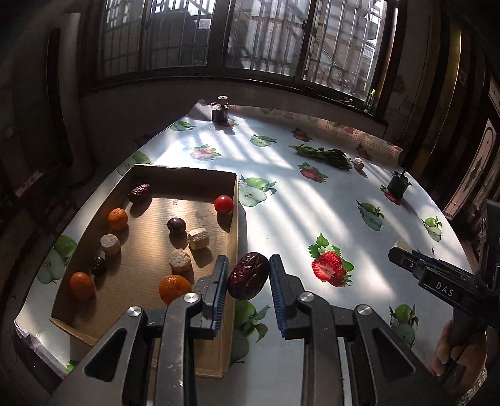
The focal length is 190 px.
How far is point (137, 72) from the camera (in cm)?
109.3
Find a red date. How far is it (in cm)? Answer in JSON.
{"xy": [248, 279], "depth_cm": 10.5}
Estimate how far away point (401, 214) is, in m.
0.389
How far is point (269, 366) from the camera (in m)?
0.151
